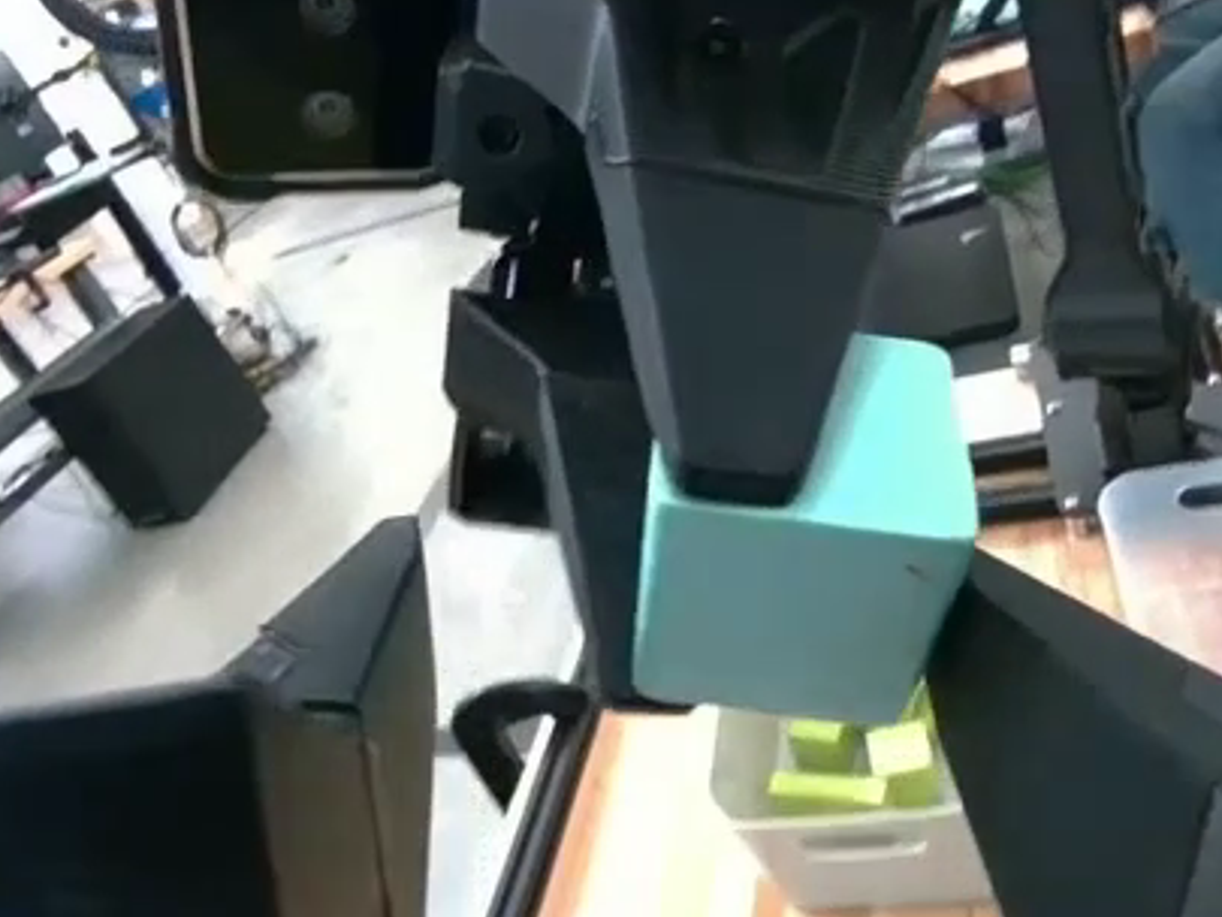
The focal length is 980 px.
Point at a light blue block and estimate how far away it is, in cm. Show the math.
Location: (798, 592)
Opposite edges: (646, 511), (974, 539)
Apparent size = √((974 - 646)² + (539 - 511)²) = 329 px
True size ≈ 3.1 cm
Depth = focal length × true size / apparent size = 980 × 3.1 / 329 = 9.2 cm
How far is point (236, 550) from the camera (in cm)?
296.4
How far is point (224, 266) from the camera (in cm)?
446.6
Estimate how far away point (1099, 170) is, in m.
0.52
